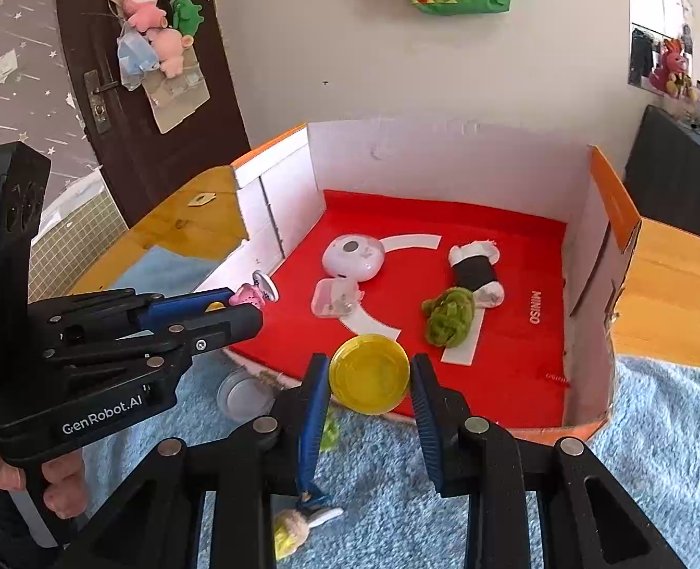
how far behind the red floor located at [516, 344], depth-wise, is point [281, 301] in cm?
7.3 cm behind.
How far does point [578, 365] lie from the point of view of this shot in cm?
About 16.3 cm from the camera.
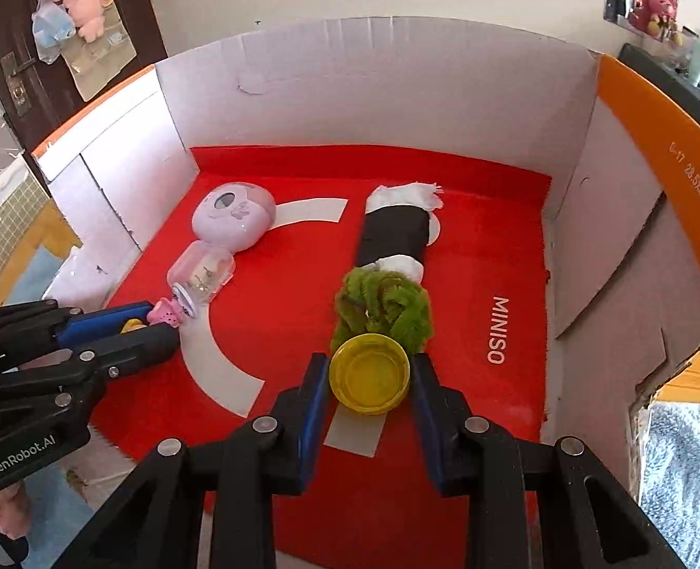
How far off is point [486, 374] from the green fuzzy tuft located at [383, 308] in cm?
It's about 5.2 cm.
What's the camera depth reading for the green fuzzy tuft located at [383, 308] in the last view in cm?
Maybe 12.4 cm.
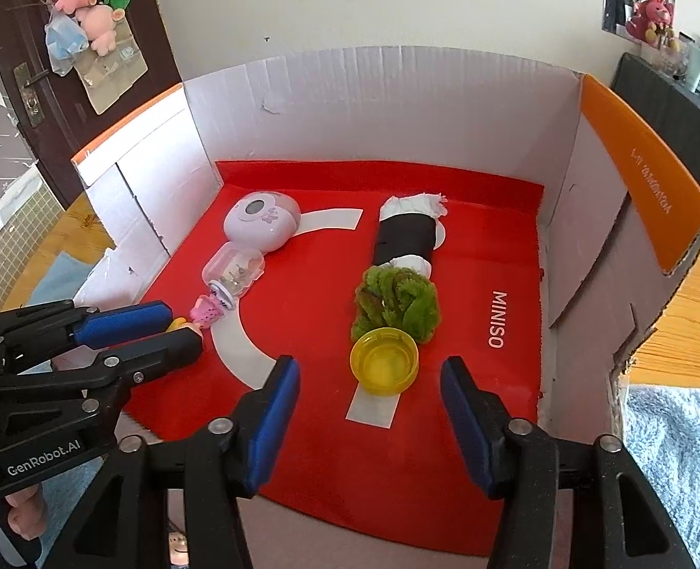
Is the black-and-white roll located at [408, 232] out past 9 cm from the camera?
Yes.
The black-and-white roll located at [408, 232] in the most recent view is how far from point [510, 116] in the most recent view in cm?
They're about 9.2 cm apart.
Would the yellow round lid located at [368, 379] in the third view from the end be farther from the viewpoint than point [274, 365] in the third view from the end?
No.
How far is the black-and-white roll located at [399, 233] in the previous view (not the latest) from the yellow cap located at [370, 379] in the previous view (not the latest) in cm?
Looks like 7.0 cm.
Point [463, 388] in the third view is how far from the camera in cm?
About 9.2 cm.
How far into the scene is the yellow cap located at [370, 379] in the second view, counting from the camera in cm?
Estimated at 11.8 cm.
